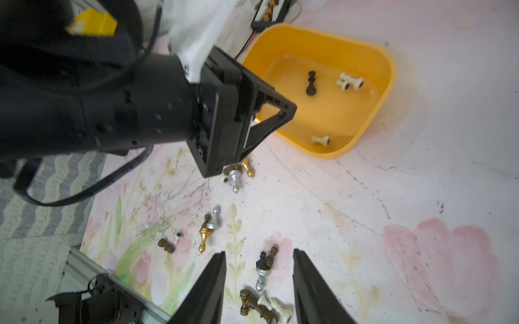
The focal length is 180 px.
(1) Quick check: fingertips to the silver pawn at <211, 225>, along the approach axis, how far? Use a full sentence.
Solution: To be level with the silver pawn at <211, 225>, the gripper must still advance 19 centimetres.
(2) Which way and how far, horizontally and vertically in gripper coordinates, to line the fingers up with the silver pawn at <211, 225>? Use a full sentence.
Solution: It's 9 centimetres left and 17 centimetres down in the gripper's frame.
